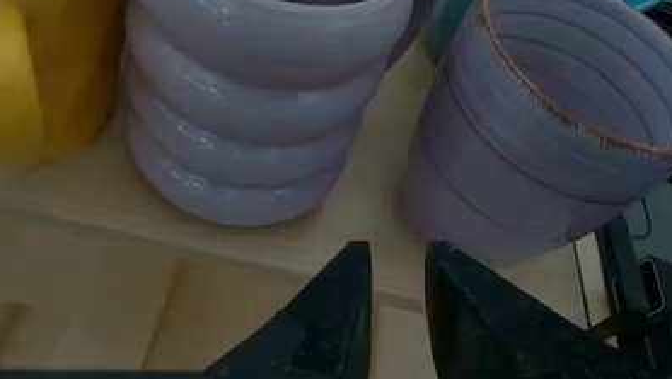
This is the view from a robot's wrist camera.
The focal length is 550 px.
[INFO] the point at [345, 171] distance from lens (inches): 10.3
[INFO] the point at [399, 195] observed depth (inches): 10.3
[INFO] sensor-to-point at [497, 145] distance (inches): 6.7
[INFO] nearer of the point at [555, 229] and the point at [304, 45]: point at [304, 45]
